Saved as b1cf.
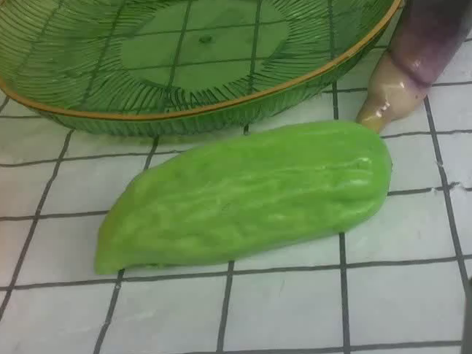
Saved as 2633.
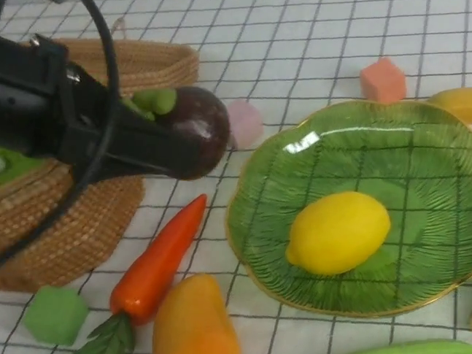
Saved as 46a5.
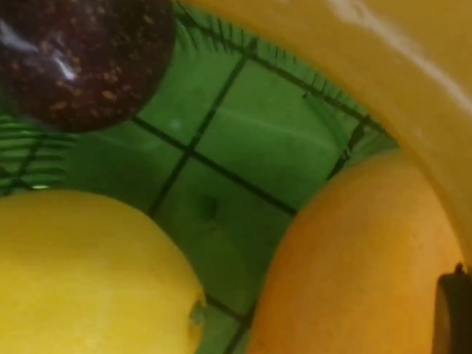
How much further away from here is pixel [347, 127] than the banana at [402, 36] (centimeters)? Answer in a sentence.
That's about 14.9 centimeters.
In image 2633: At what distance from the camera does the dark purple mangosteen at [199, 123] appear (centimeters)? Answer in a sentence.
Its depth is about 44.8 centimeters.
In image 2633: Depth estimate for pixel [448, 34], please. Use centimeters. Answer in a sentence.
I'd say 77.0 centimeters.
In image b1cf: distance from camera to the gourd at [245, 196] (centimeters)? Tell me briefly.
25.8 centimeters or so.
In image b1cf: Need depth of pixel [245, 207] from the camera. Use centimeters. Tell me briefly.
25.8 centimeters, roughly.
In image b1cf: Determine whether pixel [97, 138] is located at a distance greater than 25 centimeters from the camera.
yes
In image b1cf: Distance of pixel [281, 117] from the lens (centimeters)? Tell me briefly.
Roughly 34.6 centimeters from the viewpoint.
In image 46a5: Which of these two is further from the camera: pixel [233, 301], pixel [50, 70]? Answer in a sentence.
Pixel [233, 301] is further away.
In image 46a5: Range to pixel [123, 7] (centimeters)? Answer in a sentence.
I'd say 18.1 centimeters.
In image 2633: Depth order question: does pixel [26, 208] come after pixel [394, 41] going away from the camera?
no
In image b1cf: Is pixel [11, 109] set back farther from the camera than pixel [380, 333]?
yes
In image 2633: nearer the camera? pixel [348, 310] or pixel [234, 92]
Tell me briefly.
pixel [348, 310]
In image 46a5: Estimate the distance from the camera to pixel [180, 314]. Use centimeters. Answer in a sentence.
Pixel [180, 314] sits about 18.3 centimeters away.
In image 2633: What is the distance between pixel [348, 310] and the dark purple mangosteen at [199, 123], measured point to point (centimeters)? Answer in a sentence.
I'd say 19.8 centimeters.
